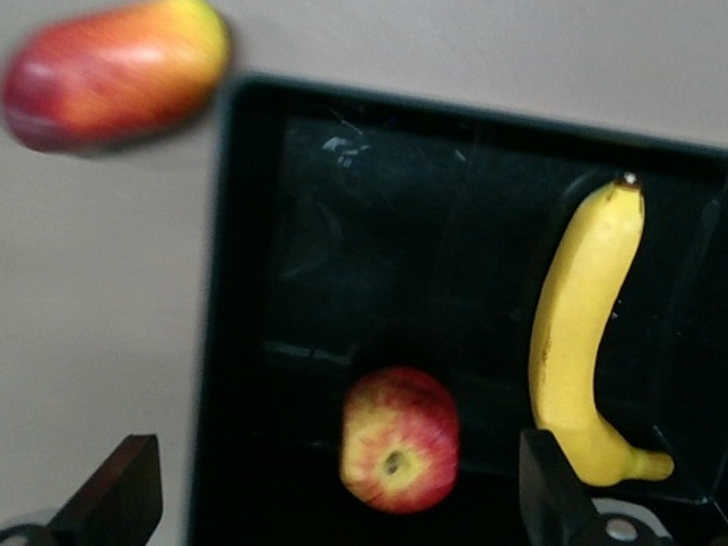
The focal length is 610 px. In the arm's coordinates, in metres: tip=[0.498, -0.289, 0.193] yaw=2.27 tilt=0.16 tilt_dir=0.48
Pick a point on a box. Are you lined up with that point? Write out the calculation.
Box: pixel (389, 228)
Spot straight below the gripper: (376, 238)
Gap right in the picture ~ 0.007 m
Gap up in the picture ~ 0.006 m
Picture right, in the arm's axes = (cos(yaw), sin(yaw)) = (cos(2.27), sin(2.27)) = (-0.644, 0.765)
Picture up, in the arm's axes = (-sin(yaw), cos(yaw)) = (-0.765, -0.644)
Move = gap right * picture right + gap up * picture up = 0.007 * (-0.644, 0.765) + 0.006 * (-0.765, -0.644) = (-0.009, 0.001) m
Goal = tip + move = (0.498, -0.289) + (-0.009, 0.001) = (0.489, -0.288) m
Length of the move = sqrt((-0.009)**2 + 0.001**2) = 0.009 m
Lined up (within 0.02 m)? 0.009 < 0.02, so yes
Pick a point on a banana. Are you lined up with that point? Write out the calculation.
Banana: pixel (596, 251)
Spot straight below the gripper: (376, 238)
Gap right in the picture ~ 0.117 m
Gap up in the picture ~ 0.001 m
Picture right, in the arm's axes = (cos(yaw), sin(yaw)) = (cos(2.27), sin(2.27)) = (-0.644, 0.765)
Picture up, in the arm's axes = (-sin(yaw), cos(yaw)) = (-0.765, -0.644)
Move = gap right * picture right + gap up * picture up = 0.117 * (-0.644, 0.765) + 0.001 * (-0.765, -0.644) = (-0.076, 0.089) m
Goal = tip + move = (0.498, -0.289) + (-0.076, 0.089) = (0.422, -0.200) m
Length of the move = sqrt((-0.076)**2 + 0.089**2) = 0.117 m
Lined up (within 0.02 m)? 0.117 >= 0.02, so no
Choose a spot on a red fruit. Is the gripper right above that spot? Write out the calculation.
Red fruit: pixel (400, 414)
Spot straight below the gripper: (376, 238)
Gap right in the picture ~ 0.013 m
Gap up in the picture ~ -0.080 m
Picture right, in the arm's axes = (cos(yaw), sin(yaw)) = (cos(2.27), sin(2.27)) = (-0.644, 0.765)
Picture up, in the arm's axes = (-sin(yaw), cos(yaw)) = (-0.765, -0.644)
Move = gap right * picture right + gap up * picture up = 0.013 * (-0.644, 0.765) + (-0.080) * (-0.765, -0.644) = (0.053, 0.061) m
Goal = tip + move = (0.498, -0.289) + (0.053, 0.061) = (0.551, -0.228) m
Length of the move = sqrt(0.053**2 + 0.061**2) = 0.081 m
Lined up (within 0.02 m)? 0.081 >= 0.02, so no
